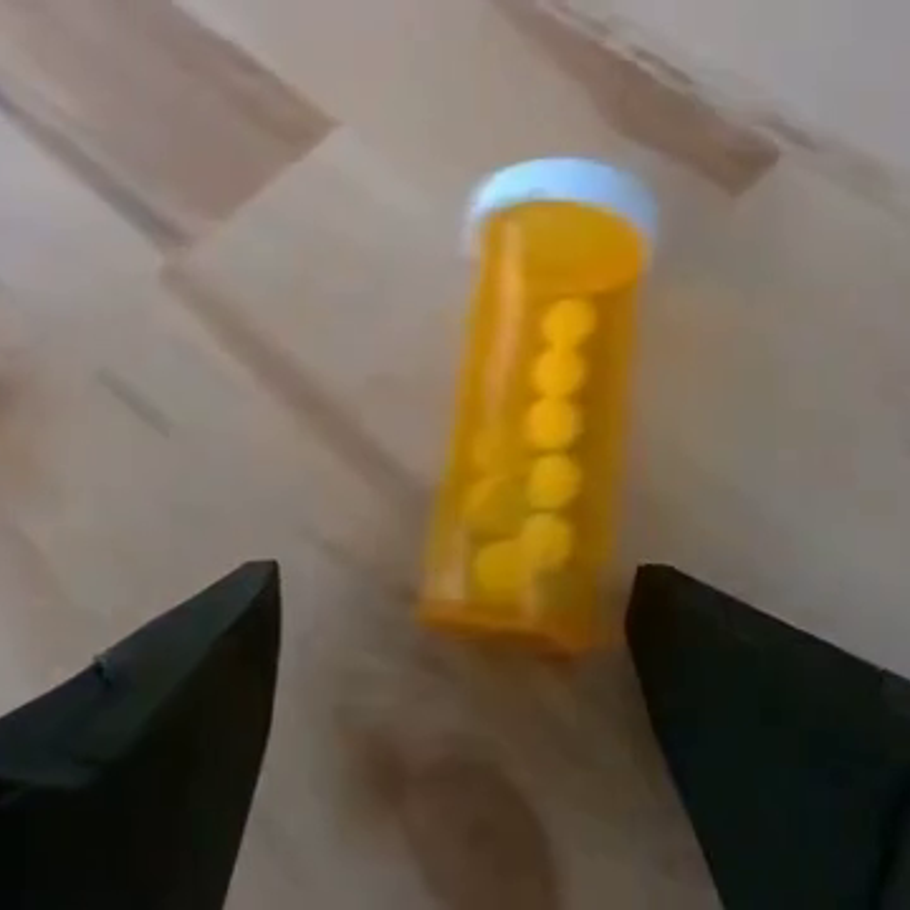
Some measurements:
| alignment offset from the gripper's centerline to the orange bottle located at x=547, y=403 | 0.009 m right / 0.026 m up |
| the orange bottle located at x=547, y=403 z-depth | 0.107 m |
